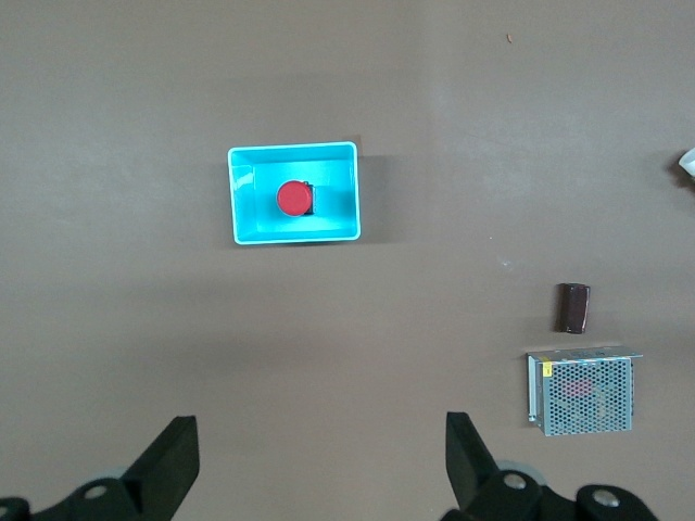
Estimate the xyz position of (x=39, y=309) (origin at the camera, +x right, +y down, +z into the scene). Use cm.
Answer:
(-43.0, 6.2, 57.6)

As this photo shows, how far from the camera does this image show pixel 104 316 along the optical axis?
1.884ft

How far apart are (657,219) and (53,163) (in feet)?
2.595

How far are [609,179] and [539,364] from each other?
0.828 feet

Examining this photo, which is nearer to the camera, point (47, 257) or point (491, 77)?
point (491, 77)

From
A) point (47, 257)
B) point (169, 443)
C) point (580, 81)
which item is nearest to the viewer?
point (169, 443)

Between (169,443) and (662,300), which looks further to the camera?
(662,300)

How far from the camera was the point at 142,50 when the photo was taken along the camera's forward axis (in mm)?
530

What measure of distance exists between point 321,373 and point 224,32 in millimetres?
460

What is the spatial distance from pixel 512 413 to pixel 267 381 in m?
0.338

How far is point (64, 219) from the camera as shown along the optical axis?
22.01 inches

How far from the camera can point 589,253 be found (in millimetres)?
545

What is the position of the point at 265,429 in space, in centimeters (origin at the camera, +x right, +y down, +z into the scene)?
(-12.0, 23.0, 58.8)

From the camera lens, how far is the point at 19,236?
1.849 ft

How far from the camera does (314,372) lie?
1.887 ft

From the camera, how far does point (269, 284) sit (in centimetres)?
56.2

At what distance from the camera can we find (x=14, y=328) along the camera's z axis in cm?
58.0

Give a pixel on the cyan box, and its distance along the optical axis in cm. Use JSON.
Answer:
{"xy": [348, 223], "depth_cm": 54.8}
